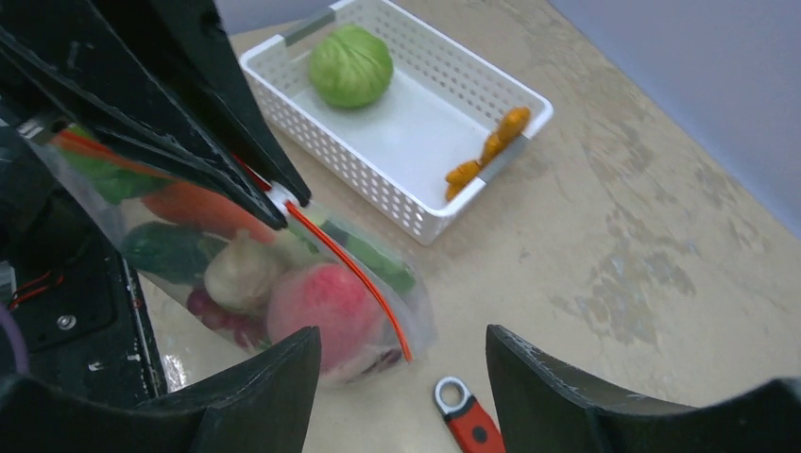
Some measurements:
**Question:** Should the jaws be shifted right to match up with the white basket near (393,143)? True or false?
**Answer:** False.

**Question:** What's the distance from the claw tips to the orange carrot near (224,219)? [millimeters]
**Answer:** About 144 mm straight-line.

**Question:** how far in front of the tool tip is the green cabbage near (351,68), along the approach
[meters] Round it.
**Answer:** 0.38 m along the approach axis.

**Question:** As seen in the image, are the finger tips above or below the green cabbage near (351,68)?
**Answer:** In the image, the finger tips are below the green cabbage near (351,68).

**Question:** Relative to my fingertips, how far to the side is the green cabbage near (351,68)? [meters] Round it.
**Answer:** 0.06 m to the left to line up with the green cabbage near (351,68).

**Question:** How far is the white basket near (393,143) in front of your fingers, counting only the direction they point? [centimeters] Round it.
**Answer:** About 37 cm, forward only.

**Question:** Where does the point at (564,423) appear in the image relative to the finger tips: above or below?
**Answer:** The point at (564,423) appears below the finger tips in the image.

